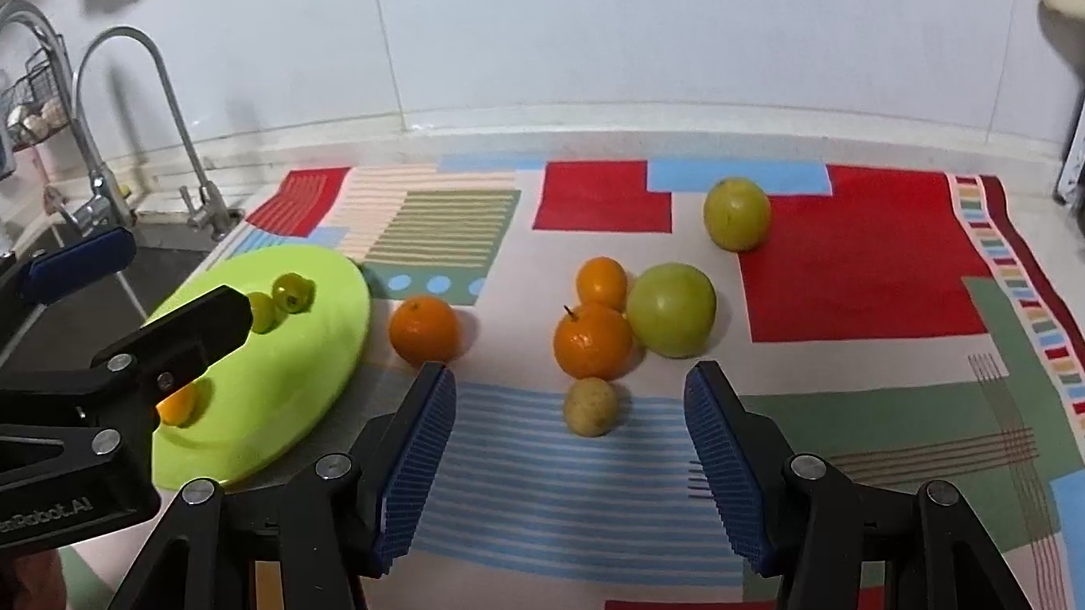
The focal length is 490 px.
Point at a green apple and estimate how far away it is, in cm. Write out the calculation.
Position in the image: (671, 306)
Edges: (659, 353), (682, 264)
Span in the image = sqrt((682 - 659)^2 + (353 - 264)^2) = 92 px
Real span: about 4.8 cm
Distance from the camera = focal length * real span / span in the image = 490 * 4.8 / 92 = 25.6 cm
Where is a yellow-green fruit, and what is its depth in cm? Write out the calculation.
Position in the image: (737, 205)
Edges: (737, 177), (737, 252)
Span in the image = 252 - 177 = 75 px
Real span: about 5.0 cm
Distance from the camera = focal length * real span / span in the image = 490 * 5.0 / 75 = 32.7 cm
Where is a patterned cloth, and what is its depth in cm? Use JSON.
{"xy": [569, 583], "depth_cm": 16.5}
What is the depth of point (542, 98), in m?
0.421
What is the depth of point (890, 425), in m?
0.202
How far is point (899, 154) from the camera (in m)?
0.369
